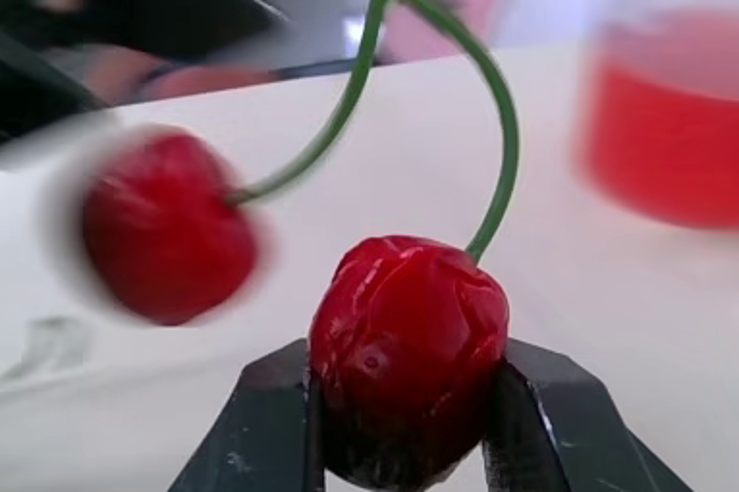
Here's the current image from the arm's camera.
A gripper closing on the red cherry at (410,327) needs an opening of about 2.1 centimeters.
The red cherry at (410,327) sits 8.2 centimeters from the camera.
